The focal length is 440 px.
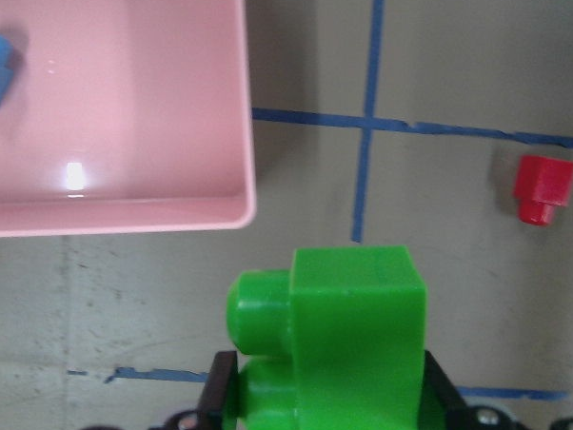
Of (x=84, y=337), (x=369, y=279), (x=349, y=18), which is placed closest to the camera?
(x=369, y=279)

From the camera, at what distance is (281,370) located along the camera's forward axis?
14.8cm

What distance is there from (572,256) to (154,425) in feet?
1.372

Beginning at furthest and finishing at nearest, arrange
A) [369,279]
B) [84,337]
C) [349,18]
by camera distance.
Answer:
[84,337] → [349,18] → [369,279]

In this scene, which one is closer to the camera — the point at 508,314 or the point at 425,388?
the point at 425,388

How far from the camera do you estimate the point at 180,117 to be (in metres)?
0.373

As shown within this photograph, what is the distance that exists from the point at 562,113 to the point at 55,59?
1.428 feet

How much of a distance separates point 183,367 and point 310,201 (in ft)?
0.627

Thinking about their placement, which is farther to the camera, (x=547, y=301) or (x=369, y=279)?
(x=547, y=301)

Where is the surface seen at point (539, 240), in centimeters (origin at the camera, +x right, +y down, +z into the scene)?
(23.2, 2.3, 40.4)

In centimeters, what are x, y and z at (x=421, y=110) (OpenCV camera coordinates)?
(11.7, -9.0, 38.3)

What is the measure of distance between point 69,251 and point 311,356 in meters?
0.320

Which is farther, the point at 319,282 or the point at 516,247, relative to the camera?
the point at 516,247

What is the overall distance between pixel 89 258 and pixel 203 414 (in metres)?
0.313

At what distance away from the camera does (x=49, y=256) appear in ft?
1.265

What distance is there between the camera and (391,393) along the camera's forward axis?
0.443 ft

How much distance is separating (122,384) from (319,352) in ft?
1.097

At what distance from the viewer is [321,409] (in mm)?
139

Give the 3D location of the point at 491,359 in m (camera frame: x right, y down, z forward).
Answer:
(0.194, 0.137, 0.418)

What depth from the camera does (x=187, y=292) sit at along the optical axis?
0.396 m

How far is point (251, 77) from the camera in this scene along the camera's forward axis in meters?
0.373

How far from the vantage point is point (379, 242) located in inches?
15.63

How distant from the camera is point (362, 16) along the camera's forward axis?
0.371m
